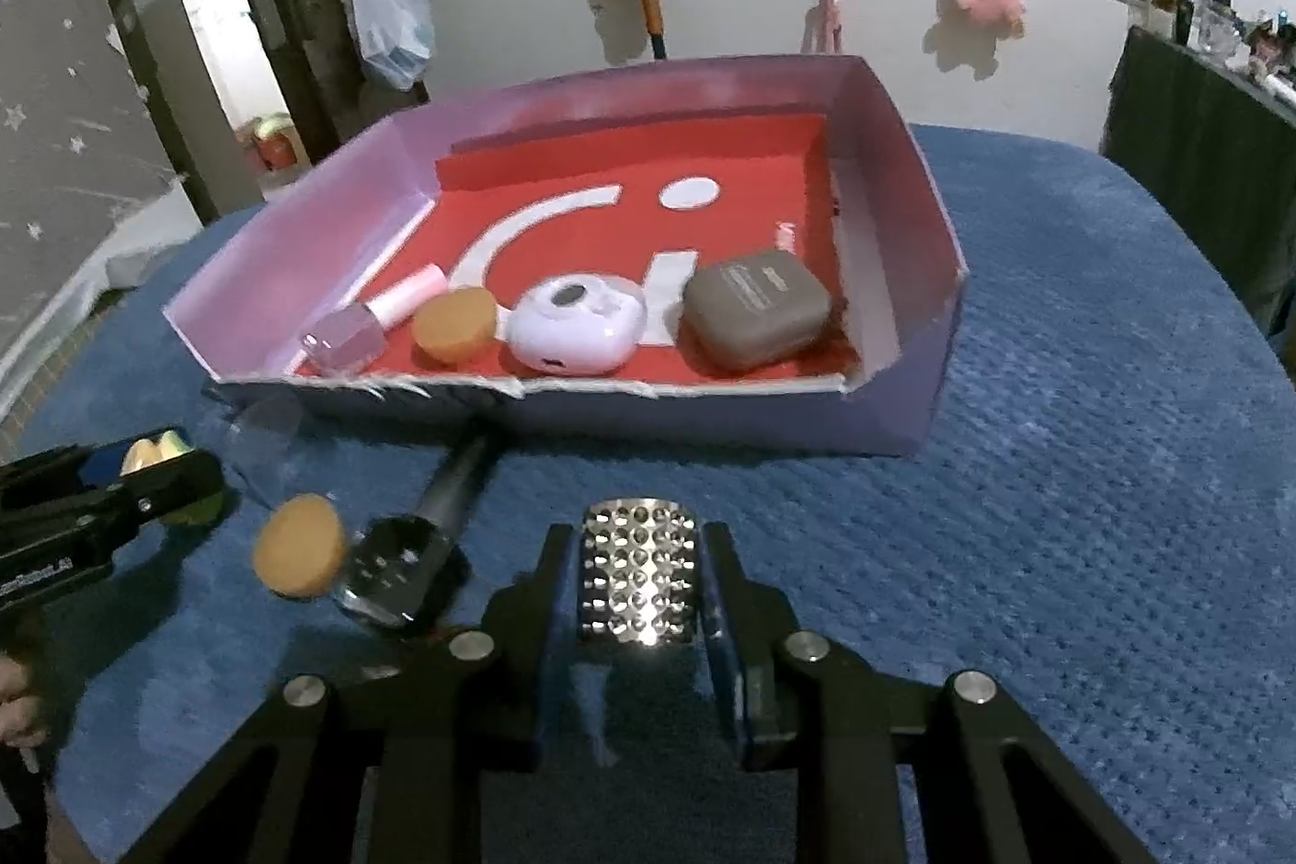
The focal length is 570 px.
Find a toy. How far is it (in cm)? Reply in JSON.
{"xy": [575, 321], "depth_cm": 19.6}
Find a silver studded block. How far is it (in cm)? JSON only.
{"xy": [636, 549], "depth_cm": 11.4}
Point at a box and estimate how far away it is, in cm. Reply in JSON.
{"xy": [508, 189], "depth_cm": 34.5}
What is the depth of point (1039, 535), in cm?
13.0
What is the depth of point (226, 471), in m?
0.213
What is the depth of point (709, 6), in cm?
105.1
